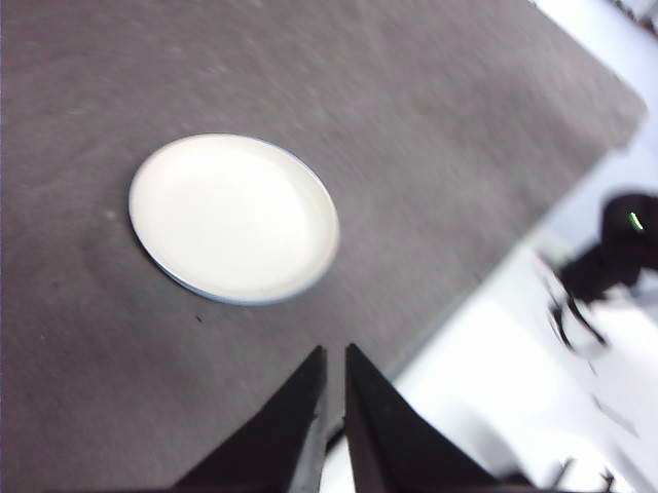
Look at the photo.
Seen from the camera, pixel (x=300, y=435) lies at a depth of 81 mm.
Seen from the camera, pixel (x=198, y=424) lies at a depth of 387 mm.
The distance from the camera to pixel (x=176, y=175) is 496 mm.
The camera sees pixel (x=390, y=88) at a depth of 681 mm.
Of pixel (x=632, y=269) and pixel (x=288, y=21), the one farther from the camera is pixel (x=288, y=21).
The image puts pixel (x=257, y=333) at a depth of 441 mm.
